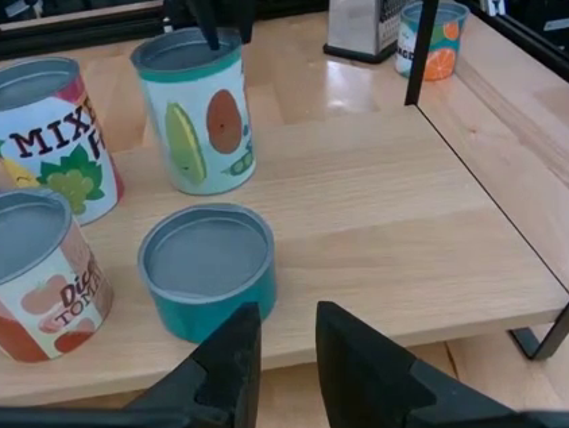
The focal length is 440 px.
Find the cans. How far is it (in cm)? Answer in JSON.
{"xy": [208, 270], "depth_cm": 20.4}
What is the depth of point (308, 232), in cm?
25.2
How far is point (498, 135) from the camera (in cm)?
37.7
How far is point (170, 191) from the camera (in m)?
0.295
